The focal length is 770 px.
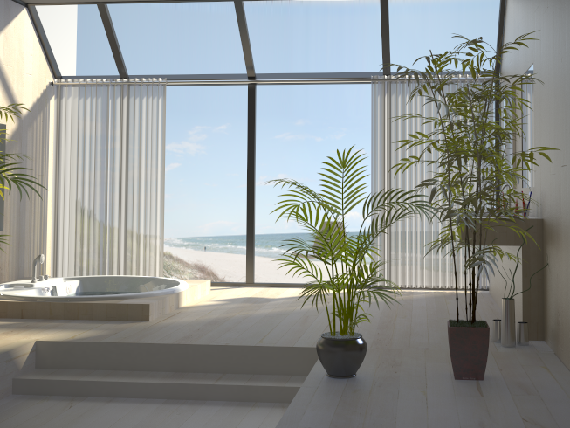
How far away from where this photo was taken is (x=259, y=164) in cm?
1805

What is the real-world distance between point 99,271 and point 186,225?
386 inches

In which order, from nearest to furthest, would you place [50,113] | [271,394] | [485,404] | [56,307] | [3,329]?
1. [485,404]
2. [271,394]
3. [3,329]
4. [56,307]
5. [50,113]

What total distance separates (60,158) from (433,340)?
15.5ft

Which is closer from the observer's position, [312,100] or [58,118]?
[58,118]

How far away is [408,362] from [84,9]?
47.3ft

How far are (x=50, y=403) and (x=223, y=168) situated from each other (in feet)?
44.5

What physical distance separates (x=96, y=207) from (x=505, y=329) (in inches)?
186

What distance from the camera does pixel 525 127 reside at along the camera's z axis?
5685 millimetres

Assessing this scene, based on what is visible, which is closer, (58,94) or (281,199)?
(58,94)

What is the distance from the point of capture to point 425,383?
3806 millimetres

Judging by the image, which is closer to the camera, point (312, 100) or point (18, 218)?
point (18, 218)

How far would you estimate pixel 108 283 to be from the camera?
743 centimetres

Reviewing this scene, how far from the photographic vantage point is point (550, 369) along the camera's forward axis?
409 centimetres

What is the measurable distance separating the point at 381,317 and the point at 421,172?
208 centimetres

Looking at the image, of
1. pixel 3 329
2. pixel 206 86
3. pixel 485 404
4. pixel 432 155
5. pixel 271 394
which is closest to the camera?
pixel 485 404

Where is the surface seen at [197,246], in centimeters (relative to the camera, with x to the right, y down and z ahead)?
(-197, 73, 1788)

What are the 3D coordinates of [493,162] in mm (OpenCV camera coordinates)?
(1056, -257, 3845)

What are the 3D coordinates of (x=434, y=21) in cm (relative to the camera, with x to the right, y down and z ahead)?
(345, -445, 1744)

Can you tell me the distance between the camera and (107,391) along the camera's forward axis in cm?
469

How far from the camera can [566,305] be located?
162 inches

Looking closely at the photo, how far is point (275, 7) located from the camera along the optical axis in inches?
708

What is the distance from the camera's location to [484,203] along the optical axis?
24.0ft
